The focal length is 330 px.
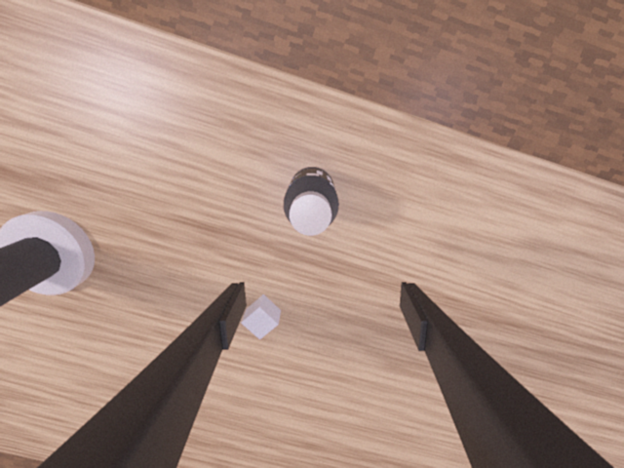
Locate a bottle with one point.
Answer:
(311, 204)

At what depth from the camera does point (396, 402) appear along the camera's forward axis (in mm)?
420

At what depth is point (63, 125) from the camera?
12.56 inches

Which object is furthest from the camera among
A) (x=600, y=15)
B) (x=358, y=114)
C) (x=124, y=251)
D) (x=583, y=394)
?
(x=600, y=15)

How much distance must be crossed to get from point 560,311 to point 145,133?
0.487m

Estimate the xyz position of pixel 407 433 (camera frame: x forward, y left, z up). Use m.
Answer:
(0.436, -0.126, -0.264)

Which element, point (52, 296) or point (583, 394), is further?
point (583, 394)

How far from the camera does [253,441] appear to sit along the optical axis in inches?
17.43

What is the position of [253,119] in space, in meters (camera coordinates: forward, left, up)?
(0.316, 0.056, 0.110)

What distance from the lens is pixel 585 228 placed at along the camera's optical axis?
346mm

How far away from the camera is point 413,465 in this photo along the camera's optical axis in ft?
1.488

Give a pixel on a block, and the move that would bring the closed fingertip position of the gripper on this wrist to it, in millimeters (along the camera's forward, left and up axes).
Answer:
(261,317), offset (212, 58, -64)

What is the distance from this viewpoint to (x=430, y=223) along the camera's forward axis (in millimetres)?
346

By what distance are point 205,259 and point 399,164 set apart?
22.9 cm

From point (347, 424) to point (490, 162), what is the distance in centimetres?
36.3

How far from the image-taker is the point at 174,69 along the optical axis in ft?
0.994

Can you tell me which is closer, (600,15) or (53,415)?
(53,415)

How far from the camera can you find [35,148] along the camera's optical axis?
1.070 ft

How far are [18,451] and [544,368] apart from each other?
70.4cm
